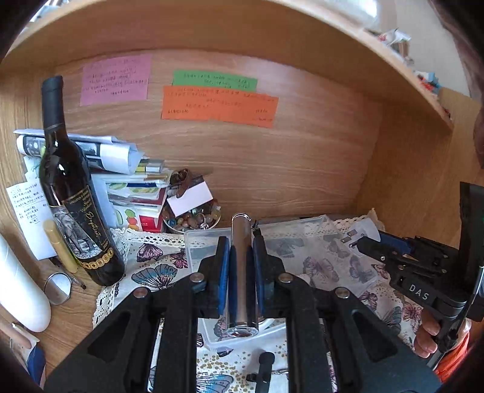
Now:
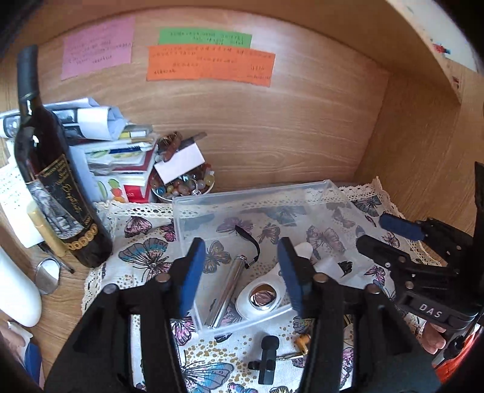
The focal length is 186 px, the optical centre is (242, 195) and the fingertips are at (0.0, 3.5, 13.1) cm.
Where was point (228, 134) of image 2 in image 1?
[234, 172]
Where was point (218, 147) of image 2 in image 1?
[224, 183]
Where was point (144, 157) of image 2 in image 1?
[159, 193]
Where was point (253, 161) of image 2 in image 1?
[256, 197]
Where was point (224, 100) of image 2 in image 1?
[231, 140]
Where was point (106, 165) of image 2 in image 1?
[125, 197]
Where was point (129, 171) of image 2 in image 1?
[145, 204]
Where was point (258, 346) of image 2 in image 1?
[256, 361]
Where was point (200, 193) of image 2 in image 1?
[207, 226]
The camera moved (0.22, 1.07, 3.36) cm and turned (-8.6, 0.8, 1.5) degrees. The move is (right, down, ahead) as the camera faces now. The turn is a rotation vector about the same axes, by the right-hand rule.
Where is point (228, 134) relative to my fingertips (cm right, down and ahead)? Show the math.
In image 1: (234, 172)
Lens distortion: small
Corrected for the turn = (234, 172) rotated by (8.6, -0.8, -1.5) degrees = (230, 143)
Parallax in y = 143 - 134 = 9 px, too small to triangulate
Estimated depth ~ 32.8 cm
Right of the camera ~ -2.5 cm
Down from the camera ~ -11.1 cm
From the fingertips = (right, down, depth) - fingertips = (-2.5, -11.1, 32.8) - (0.0, 3.5, 13.1) = (-2.5, -14.6, 19.7) cm
Would the fingertips close on that exact spot? no
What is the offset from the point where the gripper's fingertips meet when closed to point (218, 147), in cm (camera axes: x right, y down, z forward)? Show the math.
In image 1: (224, 183)
Lens distortion: small
Corrected for the turn = (224, 183) rotated by (8.6, -0.8, -1.5) degrees = (220, 155)
Parallax in y = 155 - 147 = 8 px, too small to triangulate
Estimated depth ~ 33.9 cm
Right of the camera ~ -4.5 cm
Down from the camera ~ -8.9 cm
From the fingertips = (right, down, depth) - fingertips = (-4.5, -8.9, 33.9) - (0.0, 3.5, 13.1) = (-4.5, -12.4, 20.8) cm
Would the fingertips close on that exact spot? no
